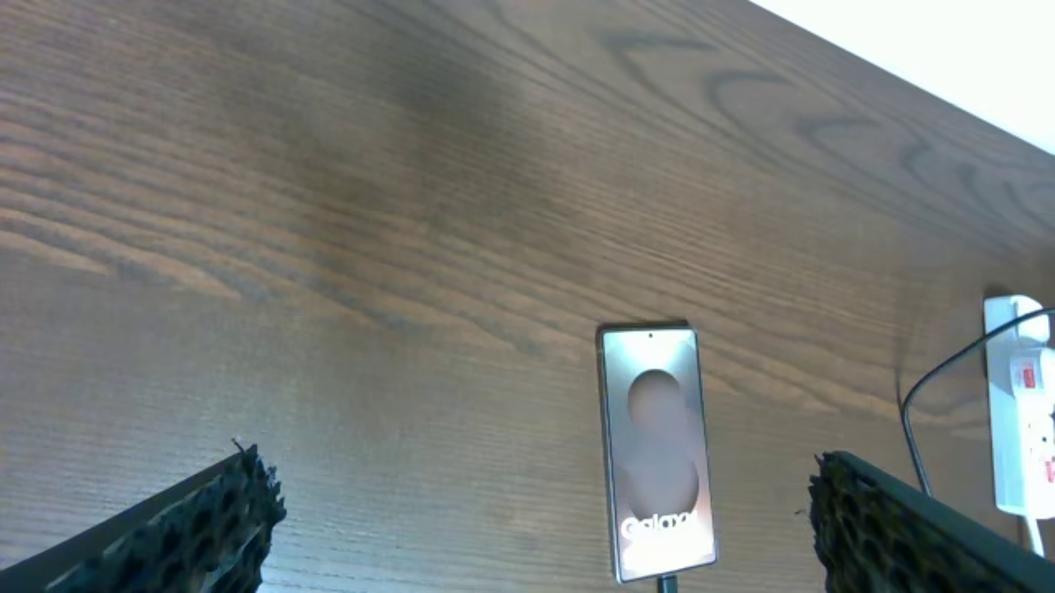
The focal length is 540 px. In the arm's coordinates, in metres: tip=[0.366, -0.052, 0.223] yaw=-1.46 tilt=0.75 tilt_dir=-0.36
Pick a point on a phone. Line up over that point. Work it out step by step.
Phone: at (656, 468)
Where the gripper would land: (370, 430)
Error right in the picture ~ 0.184 m
Error up in the picture ~ -0.027 m
Picture right, in the arm's axes = (cos(yaw), sin(yaw)) = (cos(-1.46), sin(-1.46)) = (0.111, -0.994)
Picture up, in the arm's axes = (-sin(yaw), cos(yaw)) = (0.994, 0.111)
Move = error right * picture right + error up * picture up = 0.184 * (0.111, -0.994) + (-0.027) * (0.994, 0.111) = (-0.006, -0.186) m
Target = tip + move = (0.366, -0.052) + (-0.006, -0.186) = (0.360, -0.238) m
Length of the move = sqrt((-0.006)**2 + (-0.186)**2) = 0.186 m
Lined up to begin with (within 0.02 m)? 0.186 >= 0.02, so no
